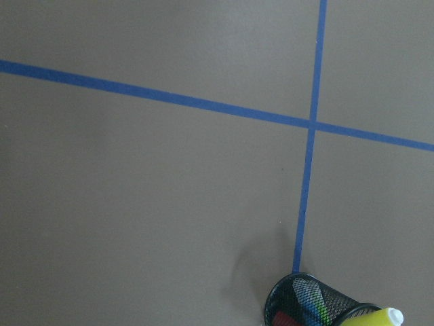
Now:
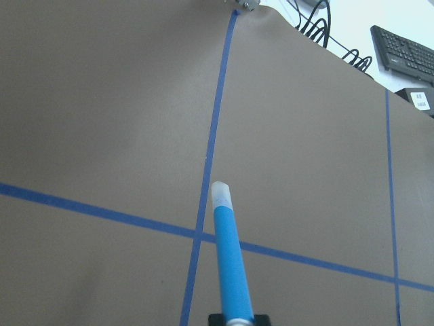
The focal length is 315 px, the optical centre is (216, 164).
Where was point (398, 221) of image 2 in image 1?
out of view
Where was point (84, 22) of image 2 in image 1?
out of view
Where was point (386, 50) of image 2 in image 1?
out of view
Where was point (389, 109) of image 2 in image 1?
out of view
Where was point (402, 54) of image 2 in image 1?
out of view
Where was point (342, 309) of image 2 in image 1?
out of view
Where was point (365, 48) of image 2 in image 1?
out of view
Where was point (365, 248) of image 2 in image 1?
out of view
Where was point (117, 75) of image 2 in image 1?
out of view
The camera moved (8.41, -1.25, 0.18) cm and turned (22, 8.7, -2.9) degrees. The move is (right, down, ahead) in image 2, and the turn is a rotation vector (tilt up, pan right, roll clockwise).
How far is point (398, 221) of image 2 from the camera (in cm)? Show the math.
In image 1: out of view, so can't triangulate
Depth by eye ≈ 60.3 cm
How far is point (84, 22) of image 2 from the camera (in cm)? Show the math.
In image 1: out of view, so can't triangulate
Depth by eye ≈ 38.4 cm
